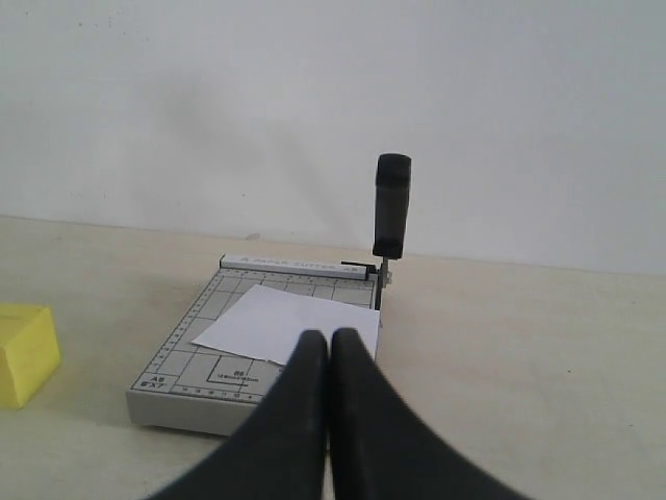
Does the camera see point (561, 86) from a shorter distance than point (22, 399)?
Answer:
Nope.
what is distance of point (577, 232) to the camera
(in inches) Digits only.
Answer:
25.8
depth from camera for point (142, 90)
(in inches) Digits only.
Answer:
26.8
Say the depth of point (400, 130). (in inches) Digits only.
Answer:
25.3
